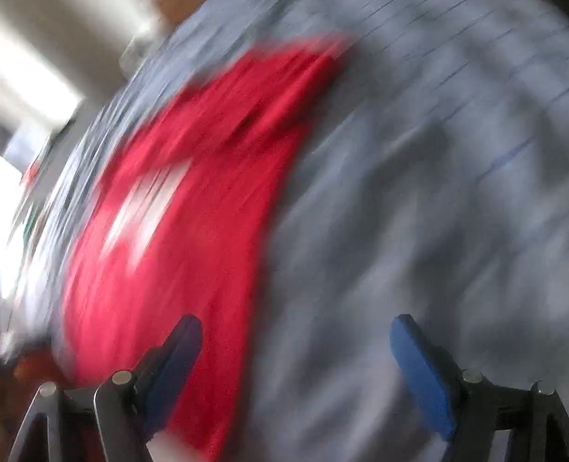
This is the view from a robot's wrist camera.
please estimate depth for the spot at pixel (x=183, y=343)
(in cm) 9.4 centimeters
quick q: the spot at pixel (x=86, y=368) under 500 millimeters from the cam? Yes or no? Yes
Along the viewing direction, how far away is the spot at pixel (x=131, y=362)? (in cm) 19.0 centimeters
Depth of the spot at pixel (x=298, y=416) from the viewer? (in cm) 12.0 centimeters
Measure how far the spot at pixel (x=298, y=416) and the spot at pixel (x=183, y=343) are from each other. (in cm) 7.3 centimeters
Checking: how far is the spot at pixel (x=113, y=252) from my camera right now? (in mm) 276 millimeters
